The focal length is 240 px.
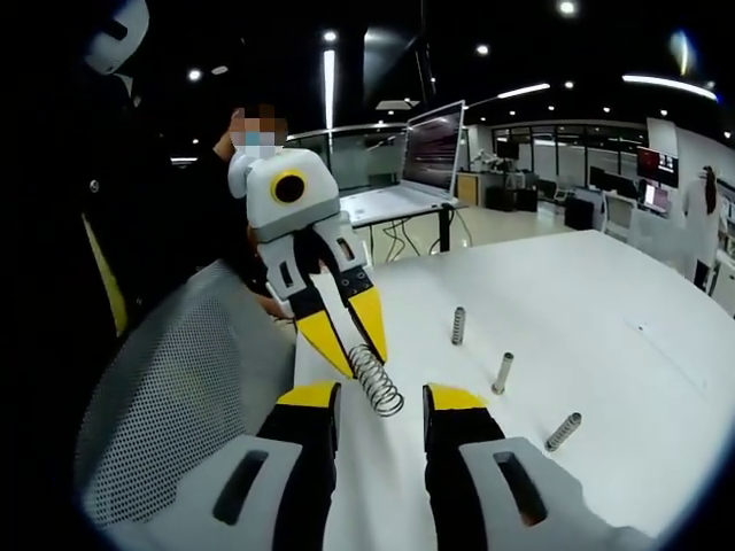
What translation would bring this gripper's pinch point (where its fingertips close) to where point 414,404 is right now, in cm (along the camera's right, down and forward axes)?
(3.7, 7.8, 12.1)

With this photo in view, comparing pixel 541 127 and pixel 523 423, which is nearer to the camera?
pixel 523 423

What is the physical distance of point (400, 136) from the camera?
5.35 m

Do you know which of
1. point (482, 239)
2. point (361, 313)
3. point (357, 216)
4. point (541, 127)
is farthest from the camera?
point (541, 127)

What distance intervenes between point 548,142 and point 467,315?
6471 mm

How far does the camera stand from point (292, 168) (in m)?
0.15

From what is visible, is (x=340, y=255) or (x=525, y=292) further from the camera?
(x=525, y=292)

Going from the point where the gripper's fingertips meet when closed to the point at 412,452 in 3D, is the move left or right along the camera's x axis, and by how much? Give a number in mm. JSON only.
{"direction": "right", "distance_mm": 30}

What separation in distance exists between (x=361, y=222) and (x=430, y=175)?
25.2 cm

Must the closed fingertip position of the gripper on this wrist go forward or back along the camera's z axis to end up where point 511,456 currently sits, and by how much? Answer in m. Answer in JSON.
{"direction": "back", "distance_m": 0.078}

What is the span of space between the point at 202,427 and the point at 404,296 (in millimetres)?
392

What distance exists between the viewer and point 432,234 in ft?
10.90

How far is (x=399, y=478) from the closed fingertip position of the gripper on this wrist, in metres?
0.13

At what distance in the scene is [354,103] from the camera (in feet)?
15.16

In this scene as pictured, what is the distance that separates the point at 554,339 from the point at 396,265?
1.299ft

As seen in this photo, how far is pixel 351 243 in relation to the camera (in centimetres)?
18.8

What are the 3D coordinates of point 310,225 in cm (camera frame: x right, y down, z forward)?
(-5.6, -4.6, 19.6)

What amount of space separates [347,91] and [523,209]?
4.46 meters

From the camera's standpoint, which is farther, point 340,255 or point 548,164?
point 548,164

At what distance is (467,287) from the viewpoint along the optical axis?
46.3 centimetres

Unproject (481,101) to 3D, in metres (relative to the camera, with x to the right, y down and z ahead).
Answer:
(2.435, -4.179, 4.152)

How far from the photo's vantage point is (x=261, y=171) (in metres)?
0.15

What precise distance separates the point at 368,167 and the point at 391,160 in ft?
1.97

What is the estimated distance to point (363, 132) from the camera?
5.37 meters

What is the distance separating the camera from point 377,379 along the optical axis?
4.87 inches

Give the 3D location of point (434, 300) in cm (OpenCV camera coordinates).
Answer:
(10.5, 3.6, 43.7)

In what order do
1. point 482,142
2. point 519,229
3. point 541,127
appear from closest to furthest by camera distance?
point 519,229, point 541,127, point 482,142
